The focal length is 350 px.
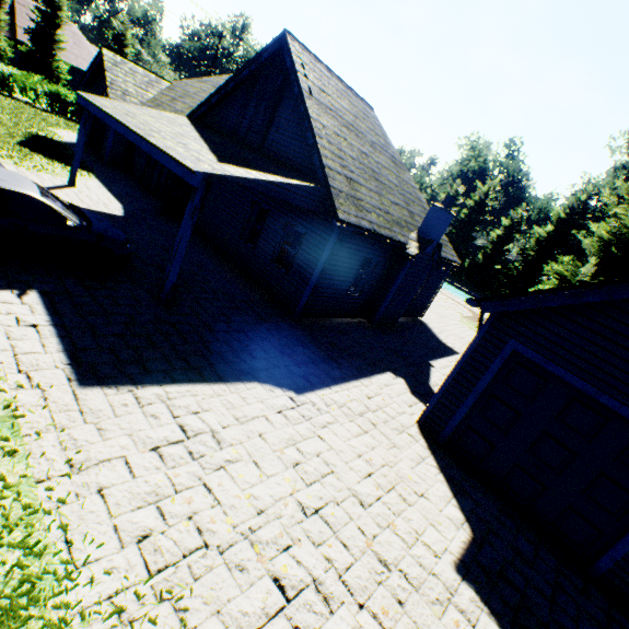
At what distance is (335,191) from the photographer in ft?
33.0

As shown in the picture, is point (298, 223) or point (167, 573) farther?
point (298, 223)

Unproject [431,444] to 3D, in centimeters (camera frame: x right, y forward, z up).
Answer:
(272, 829, -302)

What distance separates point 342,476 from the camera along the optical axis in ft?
20.1

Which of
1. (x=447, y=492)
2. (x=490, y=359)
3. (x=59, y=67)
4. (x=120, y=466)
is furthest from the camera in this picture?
(x=59, y=67)

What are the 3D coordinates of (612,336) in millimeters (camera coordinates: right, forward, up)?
(5446, 6508, -389)

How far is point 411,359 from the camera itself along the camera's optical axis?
12.8m

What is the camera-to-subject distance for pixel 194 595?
3.67 m

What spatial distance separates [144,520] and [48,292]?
525 centimetres

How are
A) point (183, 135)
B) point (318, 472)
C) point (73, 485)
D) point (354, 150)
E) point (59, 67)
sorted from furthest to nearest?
point (59, 67) → point (354, 150) → point (183, 135) → point (318, 472) → point (73, 485)

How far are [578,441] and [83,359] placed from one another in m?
9.14

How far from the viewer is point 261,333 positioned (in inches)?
372

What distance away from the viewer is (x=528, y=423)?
24.2 feet

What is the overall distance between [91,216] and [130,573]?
7.87 meters

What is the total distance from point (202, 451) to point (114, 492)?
1.30 metres

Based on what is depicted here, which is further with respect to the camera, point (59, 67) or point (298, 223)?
point (59, 67)

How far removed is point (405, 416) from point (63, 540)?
23.7ft

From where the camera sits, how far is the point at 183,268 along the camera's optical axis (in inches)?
431

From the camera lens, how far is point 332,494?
5.65 metres

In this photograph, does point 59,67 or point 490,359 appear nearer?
point 490,359

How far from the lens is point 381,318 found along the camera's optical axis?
1446 centimetres

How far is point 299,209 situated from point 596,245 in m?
35.1

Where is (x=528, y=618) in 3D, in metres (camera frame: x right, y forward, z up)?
(3.13, 5.28, -4.44)
